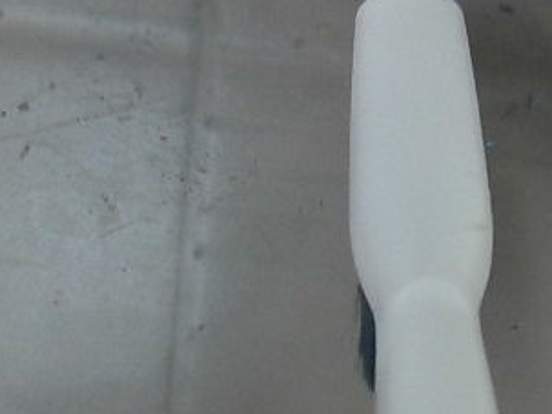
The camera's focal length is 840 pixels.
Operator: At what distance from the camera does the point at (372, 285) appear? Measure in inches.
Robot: 8.1
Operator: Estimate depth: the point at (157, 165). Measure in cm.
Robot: 40.0
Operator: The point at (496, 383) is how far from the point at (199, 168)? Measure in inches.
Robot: 6.7
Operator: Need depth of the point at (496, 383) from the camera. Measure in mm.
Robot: 383
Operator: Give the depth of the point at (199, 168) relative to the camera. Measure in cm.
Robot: 39.7
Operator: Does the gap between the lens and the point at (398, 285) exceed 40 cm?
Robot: Nope.
